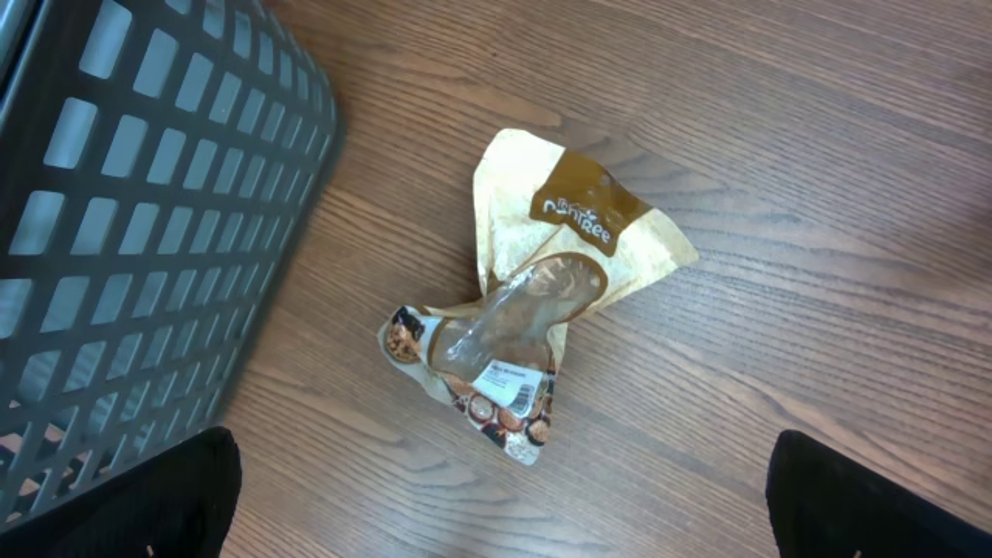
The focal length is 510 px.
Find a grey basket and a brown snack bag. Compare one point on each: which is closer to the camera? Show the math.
Grey basket: at (174, 137), depth ≈ 24.0 cm
Brown snack bag: at (577, 245), depth ≈ 32.7 cm
Compare the depths: 24.0 < 32.7
Answer: grey basket
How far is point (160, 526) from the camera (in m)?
0.075
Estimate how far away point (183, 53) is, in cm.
22.1
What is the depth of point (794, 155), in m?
0.359
